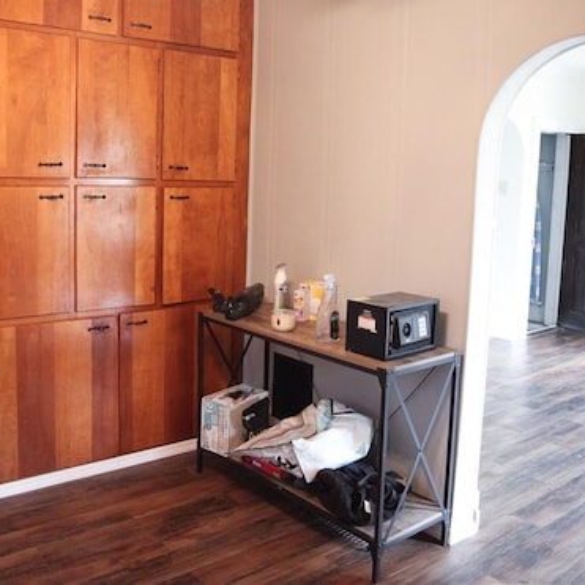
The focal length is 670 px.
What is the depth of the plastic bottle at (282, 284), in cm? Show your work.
Edges: (281, 263), (282, 309)
Actual span ≈ 23.3 cm
Apparent span = √((282 − 281)² + (309 − 263)²) = 46 px
Depth = focal length × actual span / apparent span = 670 × 23.3 / 46 = 339.4 cm
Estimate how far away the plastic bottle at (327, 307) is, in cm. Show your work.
Edges: (332, 273), (323, 339)
Actual span ≈ 30.5 cm
Apparent span = √((332 − 323)² + (339 − 273)²) = 67 px
Depth = focal length × actual span / apparent span = 670 × 30.5 / 67 = 305.0 cm
